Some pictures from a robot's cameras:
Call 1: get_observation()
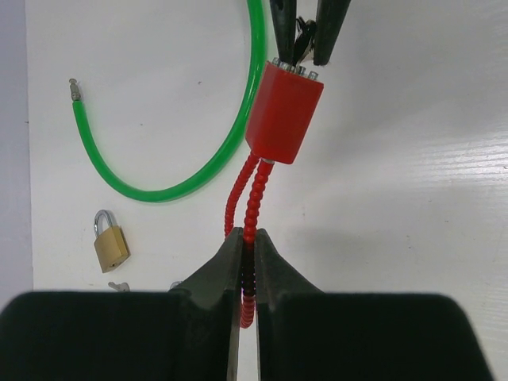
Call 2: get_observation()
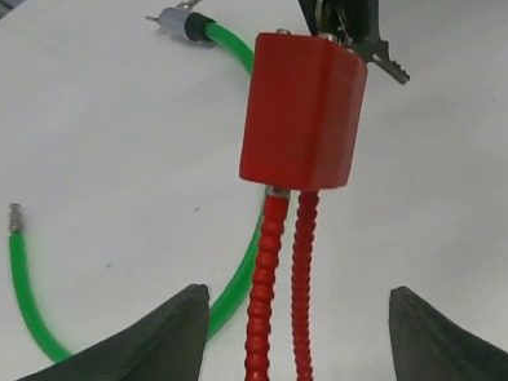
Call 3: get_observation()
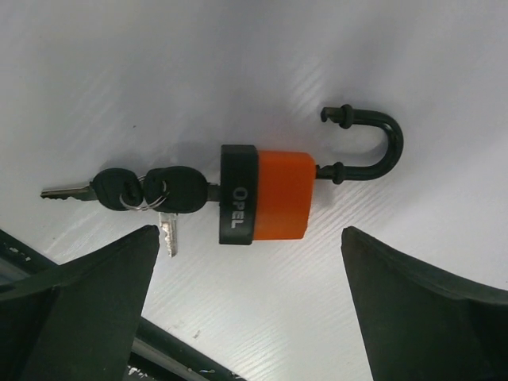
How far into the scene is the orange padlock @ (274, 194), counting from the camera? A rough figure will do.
14 cm
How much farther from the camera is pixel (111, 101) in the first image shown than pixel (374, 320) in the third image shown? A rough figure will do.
27 cm
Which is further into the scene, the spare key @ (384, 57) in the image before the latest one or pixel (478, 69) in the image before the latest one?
Pixel (478, 69) in the image before the latest one
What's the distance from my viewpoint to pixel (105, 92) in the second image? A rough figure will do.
49 cm
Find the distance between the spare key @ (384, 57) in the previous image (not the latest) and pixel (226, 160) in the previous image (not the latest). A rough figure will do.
24 cm
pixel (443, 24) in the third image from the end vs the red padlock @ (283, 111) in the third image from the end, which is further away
Pixel (443, 24) in the third image from the end
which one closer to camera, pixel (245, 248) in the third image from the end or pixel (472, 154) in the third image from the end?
Pixel (245, 248) in the third image from the end
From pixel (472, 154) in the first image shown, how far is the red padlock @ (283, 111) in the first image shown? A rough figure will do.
14 cm
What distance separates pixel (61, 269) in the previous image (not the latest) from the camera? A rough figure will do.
44 cm
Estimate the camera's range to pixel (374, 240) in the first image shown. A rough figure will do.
20 cm
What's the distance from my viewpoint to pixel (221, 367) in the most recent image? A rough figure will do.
23 cm
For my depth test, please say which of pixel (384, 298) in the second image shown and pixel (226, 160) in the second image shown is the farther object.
Pixel (226, 160) in the second image shown
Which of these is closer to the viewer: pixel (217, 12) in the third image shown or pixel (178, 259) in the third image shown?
Pixel (217, 12) in the third image shown
